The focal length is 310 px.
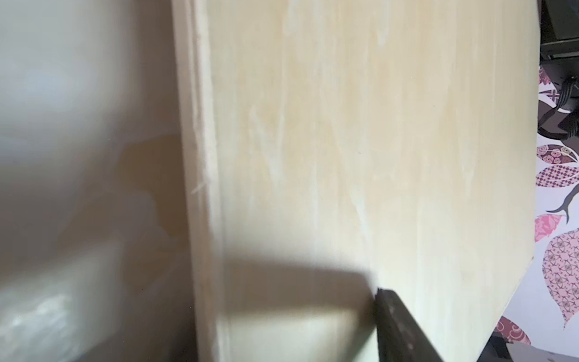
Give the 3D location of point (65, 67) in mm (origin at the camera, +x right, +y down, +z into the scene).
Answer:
(-33, -16, 46)

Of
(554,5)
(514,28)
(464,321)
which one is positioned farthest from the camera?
(554,5)

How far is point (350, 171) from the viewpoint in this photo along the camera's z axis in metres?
0.083

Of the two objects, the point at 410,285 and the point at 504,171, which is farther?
the point at 504,171

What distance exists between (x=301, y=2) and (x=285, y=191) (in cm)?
3.8

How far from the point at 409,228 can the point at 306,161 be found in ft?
0.192

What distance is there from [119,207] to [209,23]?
35mm

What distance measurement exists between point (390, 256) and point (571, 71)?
25.9 centimetres

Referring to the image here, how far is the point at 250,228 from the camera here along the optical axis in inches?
2.48

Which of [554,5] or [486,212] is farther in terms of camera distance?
[554,5]

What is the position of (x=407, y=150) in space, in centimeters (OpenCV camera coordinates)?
(4.0, -1.0, 10.4)

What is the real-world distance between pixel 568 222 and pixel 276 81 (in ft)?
2.415

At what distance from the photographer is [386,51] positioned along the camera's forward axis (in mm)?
89

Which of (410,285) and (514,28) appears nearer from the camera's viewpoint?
(410,285)

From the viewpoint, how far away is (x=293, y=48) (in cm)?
6.2

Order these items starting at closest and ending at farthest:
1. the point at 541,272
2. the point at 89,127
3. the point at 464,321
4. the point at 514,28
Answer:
the point at 89,127
the point at 464,321
the point at 514,28
the point at 541,272

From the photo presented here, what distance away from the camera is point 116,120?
0.054m

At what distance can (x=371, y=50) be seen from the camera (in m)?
0.083

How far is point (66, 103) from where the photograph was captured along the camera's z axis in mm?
47

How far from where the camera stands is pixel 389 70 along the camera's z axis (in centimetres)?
9.1

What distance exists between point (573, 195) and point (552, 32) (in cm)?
47.9

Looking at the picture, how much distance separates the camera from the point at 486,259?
181mm

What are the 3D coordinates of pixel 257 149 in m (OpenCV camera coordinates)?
(-0.006, -0.006, 0.061)
